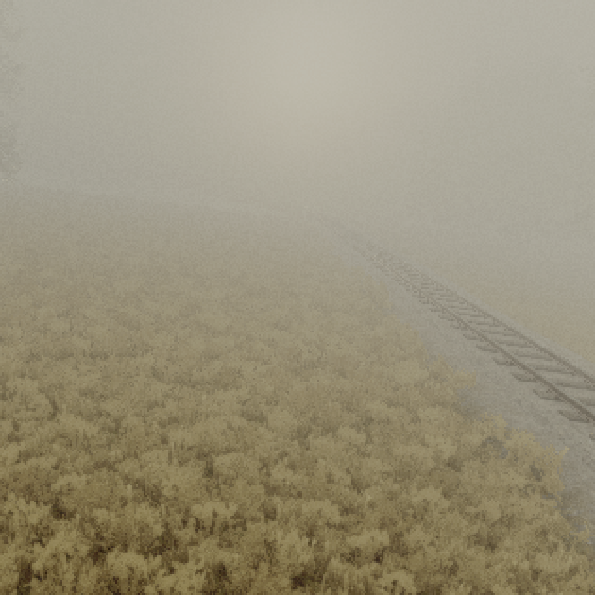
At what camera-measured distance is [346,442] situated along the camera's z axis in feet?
37.2

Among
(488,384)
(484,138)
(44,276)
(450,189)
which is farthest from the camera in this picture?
(484,138)

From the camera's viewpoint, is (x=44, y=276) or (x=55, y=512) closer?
(x=55, y=512)

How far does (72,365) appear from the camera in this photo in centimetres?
1248

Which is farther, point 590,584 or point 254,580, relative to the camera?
point 590,584

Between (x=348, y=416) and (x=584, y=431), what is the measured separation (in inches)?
191

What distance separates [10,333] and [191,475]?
7.05 meters

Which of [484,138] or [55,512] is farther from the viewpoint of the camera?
[484,138]

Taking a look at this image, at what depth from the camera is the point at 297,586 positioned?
299 inches

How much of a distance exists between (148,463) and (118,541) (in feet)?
6.75

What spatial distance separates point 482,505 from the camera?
956cm

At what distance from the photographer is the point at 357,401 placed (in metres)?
13.1

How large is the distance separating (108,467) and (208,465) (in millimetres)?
1660

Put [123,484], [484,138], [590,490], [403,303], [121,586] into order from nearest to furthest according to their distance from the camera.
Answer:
[121,586] < [123,484] < [590,490] < [403,303] < [484,138]

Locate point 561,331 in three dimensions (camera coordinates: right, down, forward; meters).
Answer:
(9.56, 1.28, 24.31)

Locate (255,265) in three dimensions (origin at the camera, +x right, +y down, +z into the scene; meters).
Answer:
(-2.14, -1.52, 28.78)

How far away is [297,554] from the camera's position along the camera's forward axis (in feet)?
25.7

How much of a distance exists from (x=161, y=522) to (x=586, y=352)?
17.8 metres

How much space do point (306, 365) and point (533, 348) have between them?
7959mm
